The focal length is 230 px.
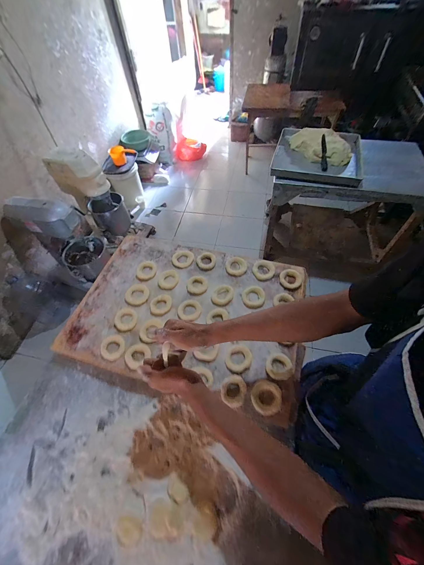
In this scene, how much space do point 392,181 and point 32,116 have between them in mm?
2332

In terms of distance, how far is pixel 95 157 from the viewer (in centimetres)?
214.3

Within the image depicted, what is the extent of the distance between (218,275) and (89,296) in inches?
15.07

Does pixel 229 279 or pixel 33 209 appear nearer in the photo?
pixel 229 279

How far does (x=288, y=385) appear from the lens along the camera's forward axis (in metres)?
0.510

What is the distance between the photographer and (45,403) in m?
0.543

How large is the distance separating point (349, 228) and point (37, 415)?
2405 mm

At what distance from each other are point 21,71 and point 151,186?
46.04 inches

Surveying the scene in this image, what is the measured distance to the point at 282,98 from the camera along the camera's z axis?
85.43 inches

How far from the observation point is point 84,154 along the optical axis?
1.470 m

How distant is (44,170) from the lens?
5.160ft

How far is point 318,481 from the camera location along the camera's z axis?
34.0cm

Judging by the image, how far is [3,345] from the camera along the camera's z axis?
1.478 m

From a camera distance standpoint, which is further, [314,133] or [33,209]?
[314,133]

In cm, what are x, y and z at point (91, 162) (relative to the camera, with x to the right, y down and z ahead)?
(-79.1, -78.7, 149.3)

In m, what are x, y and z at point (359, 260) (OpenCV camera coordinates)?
(1.127, -0.166, 1.737)

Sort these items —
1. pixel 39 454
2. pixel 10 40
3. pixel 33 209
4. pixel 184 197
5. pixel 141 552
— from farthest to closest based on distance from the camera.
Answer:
pixel 184 197 > pixel 10 40 > pixel 33 209 > pixel 39 454 > pixel 141 552

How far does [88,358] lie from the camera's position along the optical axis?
1.846ft

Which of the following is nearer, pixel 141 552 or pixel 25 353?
pixel 141 552

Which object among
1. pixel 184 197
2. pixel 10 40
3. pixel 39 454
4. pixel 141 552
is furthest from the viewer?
pixel 184 197

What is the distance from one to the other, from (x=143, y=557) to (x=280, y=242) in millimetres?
1699

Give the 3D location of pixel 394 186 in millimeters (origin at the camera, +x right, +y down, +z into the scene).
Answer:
(1064, -560, 1323)

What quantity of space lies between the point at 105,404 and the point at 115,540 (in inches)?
9.15
